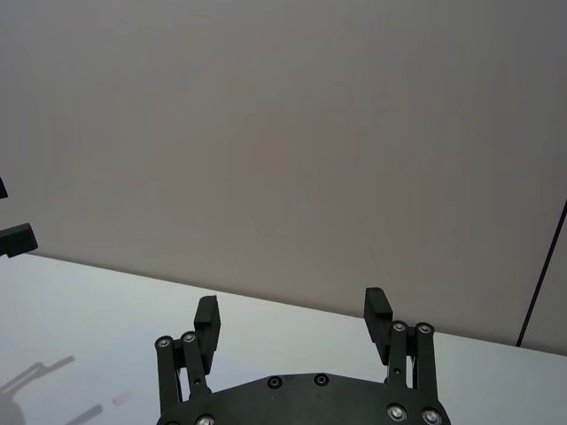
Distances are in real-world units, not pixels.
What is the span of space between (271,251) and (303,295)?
0.256 feet

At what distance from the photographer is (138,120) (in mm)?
451

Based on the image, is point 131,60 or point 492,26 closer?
point 492,26

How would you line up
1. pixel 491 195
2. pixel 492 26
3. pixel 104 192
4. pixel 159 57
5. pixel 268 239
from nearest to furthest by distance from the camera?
pixel 492 26 → pixel 491 195 → pixel 159 57 → pixel 268 239 → pixel 104 192

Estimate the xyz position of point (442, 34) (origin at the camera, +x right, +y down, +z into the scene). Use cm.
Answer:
(14.9, -16.5, 32.1)

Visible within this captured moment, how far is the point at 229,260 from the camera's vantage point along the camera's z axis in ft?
1.648

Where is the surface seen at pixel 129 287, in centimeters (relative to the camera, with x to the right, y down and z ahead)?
(-22.6, 11.1, 51.7)

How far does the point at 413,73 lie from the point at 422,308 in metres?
0.286

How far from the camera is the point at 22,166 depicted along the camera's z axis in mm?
547

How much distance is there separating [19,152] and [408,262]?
0.593 m

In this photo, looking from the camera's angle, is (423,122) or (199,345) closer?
(199,345)

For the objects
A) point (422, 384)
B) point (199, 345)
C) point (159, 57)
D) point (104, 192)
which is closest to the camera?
point (422, 384)

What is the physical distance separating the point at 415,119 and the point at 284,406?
1.082 ft

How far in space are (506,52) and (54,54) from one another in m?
0.519

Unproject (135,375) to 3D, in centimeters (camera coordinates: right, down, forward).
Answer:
(-16.1, 18.0, 38.1)

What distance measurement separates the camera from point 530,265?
384 mm

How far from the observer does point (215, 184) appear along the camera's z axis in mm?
457

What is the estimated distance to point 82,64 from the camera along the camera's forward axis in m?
0.441

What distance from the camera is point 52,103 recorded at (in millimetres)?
480

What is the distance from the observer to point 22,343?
41.9cm

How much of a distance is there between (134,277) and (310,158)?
1.104 feet

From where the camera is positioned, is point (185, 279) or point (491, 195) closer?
point (491, 195)

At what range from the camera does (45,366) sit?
39.1cm
